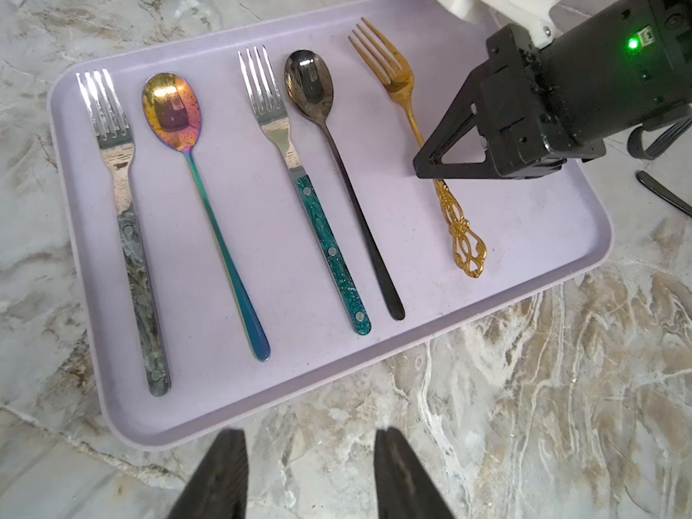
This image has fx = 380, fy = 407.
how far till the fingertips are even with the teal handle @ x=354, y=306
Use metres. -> 0.144
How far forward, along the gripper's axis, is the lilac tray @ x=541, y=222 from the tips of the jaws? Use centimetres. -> 20.6
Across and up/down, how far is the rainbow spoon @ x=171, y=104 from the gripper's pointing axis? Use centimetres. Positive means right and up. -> [-10.6, 4.0]
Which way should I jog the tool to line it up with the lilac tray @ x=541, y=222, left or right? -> right
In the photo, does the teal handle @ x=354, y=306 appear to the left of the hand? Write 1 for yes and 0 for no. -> 0
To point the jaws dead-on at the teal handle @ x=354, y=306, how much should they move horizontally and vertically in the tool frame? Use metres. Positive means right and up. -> [0.025, -0.071]
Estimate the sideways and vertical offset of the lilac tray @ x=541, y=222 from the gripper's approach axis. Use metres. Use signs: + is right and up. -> [0.177, -0.042]
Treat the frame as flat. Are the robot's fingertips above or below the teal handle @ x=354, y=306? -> below
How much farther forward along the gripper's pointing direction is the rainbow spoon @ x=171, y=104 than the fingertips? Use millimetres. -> 220
